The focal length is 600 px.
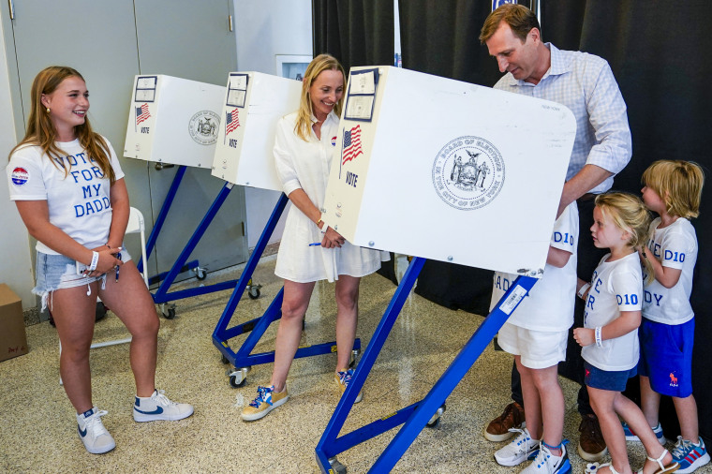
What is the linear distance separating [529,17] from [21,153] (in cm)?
175

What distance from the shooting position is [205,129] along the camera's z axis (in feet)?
11.8

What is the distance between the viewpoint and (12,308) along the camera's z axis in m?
3.05

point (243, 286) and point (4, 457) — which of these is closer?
point (4, 457)

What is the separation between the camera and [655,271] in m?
1.96

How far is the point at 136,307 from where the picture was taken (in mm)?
2354

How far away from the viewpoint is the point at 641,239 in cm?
189

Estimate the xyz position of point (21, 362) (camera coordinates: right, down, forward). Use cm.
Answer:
(-171, 64, 305)

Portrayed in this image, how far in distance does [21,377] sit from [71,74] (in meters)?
1.59

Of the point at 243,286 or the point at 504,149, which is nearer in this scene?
the point at 504,149

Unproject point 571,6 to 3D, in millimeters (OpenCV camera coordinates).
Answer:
(904, -971, 2506)

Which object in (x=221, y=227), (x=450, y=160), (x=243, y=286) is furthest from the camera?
(x=221, y=227)

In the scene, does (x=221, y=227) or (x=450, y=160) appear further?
(x=221, y=227)

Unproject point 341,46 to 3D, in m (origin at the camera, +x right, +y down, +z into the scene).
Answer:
(-0.10, -1.35, 4.21)

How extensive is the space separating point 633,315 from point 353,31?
285 cm

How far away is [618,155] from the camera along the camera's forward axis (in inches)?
69.1

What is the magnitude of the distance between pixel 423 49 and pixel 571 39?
1177mm

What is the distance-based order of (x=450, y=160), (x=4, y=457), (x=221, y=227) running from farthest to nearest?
(x=221, y=227)
(x=4, y=457)
(x=450, y=160)

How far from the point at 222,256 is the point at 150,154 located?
123 cm

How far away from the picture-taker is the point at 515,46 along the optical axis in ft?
6.10

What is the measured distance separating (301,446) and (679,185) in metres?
1.64

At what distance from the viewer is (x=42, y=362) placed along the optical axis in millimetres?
3055

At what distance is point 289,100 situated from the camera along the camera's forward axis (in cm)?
291
